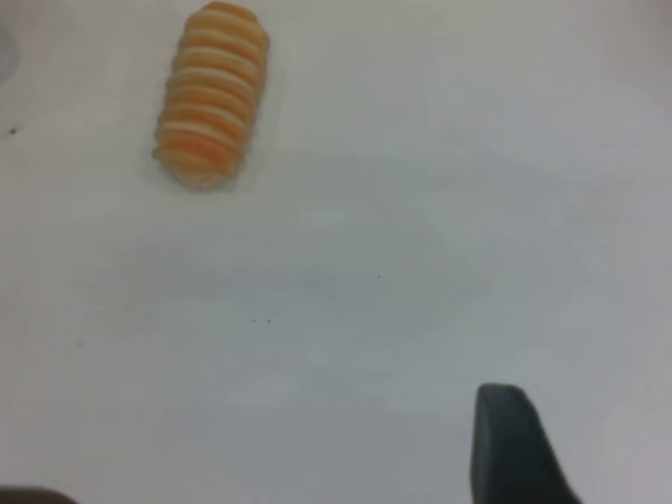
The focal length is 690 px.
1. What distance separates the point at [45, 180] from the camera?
47.8 centimeters
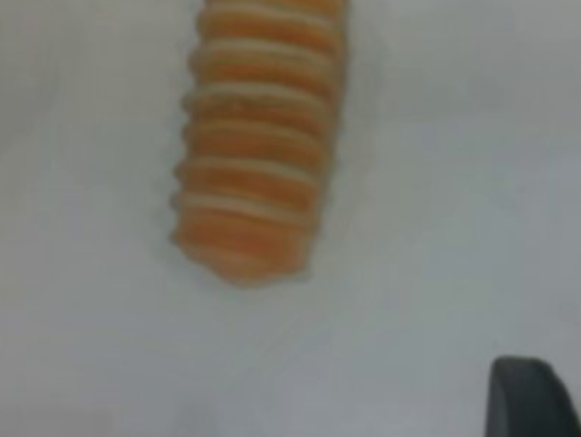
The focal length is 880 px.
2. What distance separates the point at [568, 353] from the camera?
34.5 centimeters
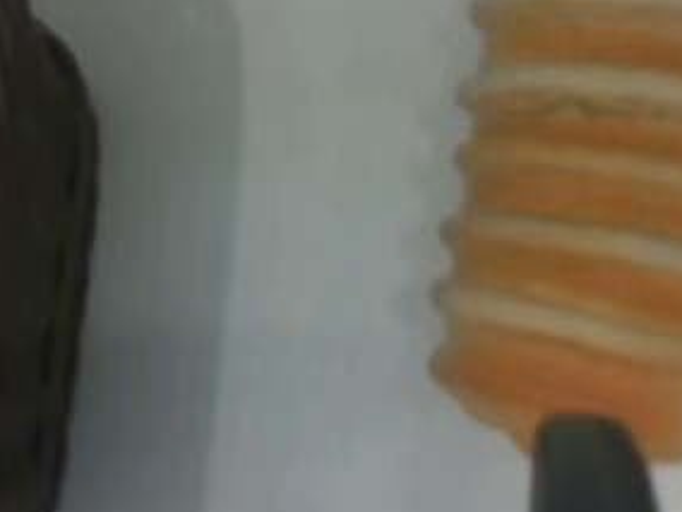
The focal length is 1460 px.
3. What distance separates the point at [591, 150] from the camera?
28.0 centimeters
